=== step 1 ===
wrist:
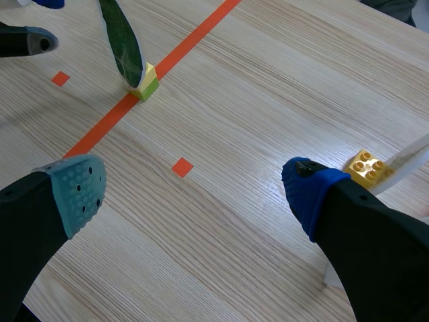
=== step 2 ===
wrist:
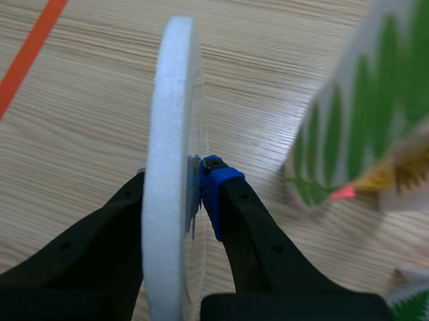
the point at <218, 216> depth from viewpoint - 10.9cm.
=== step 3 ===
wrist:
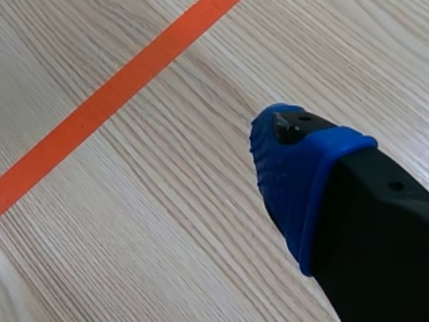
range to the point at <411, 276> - 8.9cm.
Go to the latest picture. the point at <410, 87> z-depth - 30.2cm.
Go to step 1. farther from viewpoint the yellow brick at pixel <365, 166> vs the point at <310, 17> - The point at <310, 17>.
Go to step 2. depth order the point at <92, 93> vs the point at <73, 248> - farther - The point at <92, 93>.
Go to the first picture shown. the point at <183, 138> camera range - 33.0cm.
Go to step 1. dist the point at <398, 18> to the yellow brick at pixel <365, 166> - 33.7cm.
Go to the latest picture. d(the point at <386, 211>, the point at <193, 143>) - 22.1cm.
